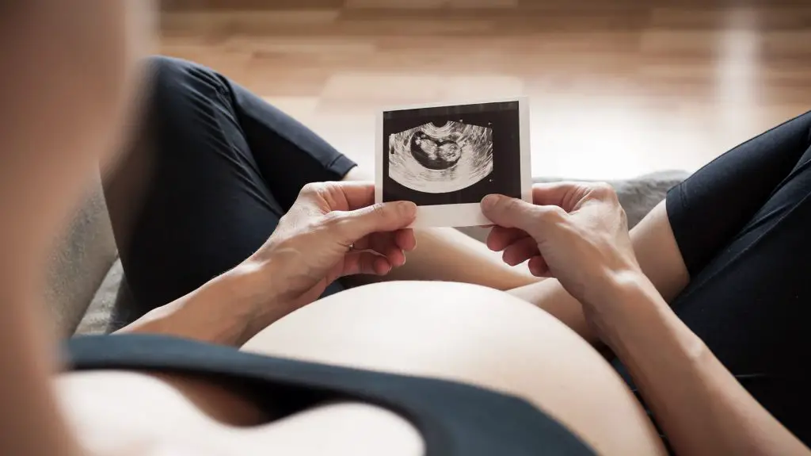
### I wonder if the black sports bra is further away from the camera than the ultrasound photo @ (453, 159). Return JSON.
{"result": false}

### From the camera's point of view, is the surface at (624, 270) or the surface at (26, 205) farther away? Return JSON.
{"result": "surface at (624, 270)"}

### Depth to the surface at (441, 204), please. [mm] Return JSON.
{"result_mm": 648}

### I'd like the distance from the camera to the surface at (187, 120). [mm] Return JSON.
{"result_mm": 701}

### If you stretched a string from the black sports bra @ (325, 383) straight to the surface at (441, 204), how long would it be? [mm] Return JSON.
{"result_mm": 225}

